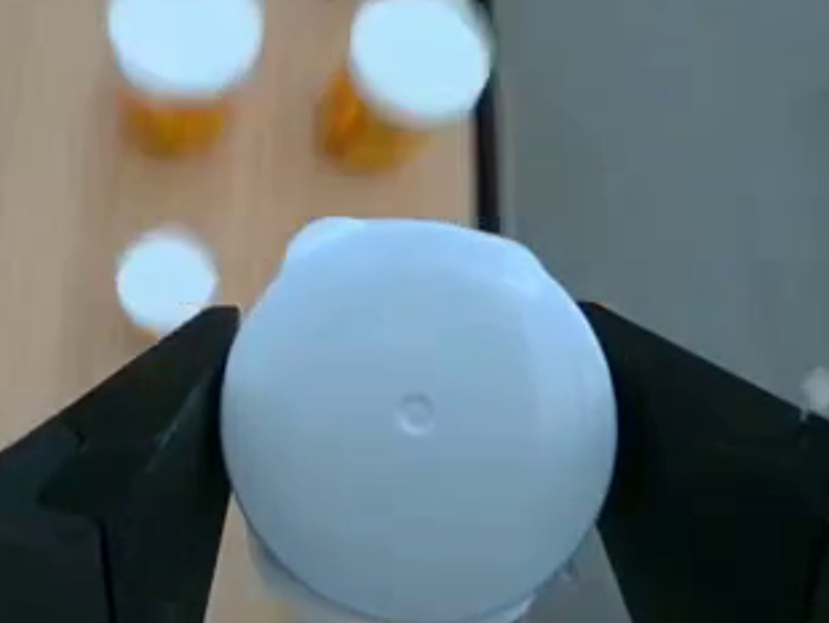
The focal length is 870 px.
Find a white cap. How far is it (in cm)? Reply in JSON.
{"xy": [185, 6], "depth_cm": 25.3}
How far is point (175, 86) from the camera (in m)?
0.246
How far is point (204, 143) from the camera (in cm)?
30.2
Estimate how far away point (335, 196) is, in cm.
31.8
